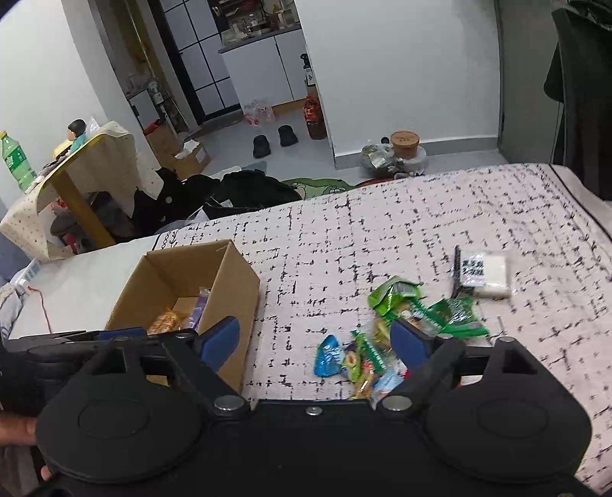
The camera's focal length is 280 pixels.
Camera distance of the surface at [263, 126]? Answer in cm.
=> 220.7 cm.
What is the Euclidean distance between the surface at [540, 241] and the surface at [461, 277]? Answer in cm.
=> 15.4 cm.
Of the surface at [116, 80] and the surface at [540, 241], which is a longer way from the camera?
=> The surface at [116, 80].
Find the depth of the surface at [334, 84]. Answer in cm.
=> 114.2 cm.
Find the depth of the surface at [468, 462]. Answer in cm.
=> 3.4 cm.
